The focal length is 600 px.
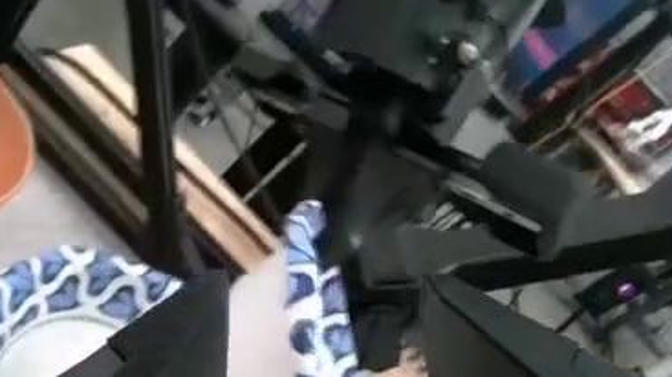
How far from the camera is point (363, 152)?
11.78 inches

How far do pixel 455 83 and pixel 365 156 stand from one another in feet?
0.184

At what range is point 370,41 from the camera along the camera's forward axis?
284 mm

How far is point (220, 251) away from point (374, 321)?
159mm

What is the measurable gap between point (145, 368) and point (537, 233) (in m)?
0.238

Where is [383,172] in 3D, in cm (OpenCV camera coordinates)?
(2.2, -0.8, 29.9)

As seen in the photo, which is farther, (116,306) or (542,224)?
(116,306)

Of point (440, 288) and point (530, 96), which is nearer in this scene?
point (440, 288)

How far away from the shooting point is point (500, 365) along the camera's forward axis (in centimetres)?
7.7

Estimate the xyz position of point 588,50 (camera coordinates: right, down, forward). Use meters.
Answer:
(0.282, -0.156, 0.709)

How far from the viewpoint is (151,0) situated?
0.387 meters

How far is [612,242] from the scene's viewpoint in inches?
17.56

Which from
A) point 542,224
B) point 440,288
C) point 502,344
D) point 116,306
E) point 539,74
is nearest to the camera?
point 502,344

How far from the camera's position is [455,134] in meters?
0.311

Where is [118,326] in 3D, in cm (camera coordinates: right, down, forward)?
(-14.1, 8.9, 36.7)

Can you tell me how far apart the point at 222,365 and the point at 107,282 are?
0.292 metres

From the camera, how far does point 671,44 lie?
0.369 meters

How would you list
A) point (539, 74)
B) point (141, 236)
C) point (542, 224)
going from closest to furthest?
point (542, 224)
point (141, 236)
point (539, 74)

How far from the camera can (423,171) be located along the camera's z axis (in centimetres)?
30.1

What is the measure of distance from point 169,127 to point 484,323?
36.9 centimetres

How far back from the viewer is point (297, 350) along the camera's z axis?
0.178 m

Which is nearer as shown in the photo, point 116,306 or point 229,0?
point 116,306

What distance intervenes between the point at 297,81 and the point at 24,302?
193mm
